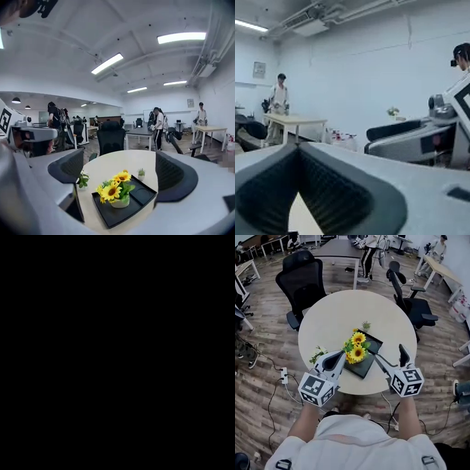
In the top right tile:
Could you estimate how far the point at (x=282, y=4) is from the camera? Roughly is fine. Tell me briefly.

Maybe 3.4 m.

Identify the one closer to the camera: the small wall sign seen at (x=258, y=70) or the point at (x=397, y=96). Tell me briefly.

Going with the point at (x=397, y=96).

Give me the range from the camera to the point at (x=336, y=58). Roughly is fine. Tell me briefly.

About 3.9 m.

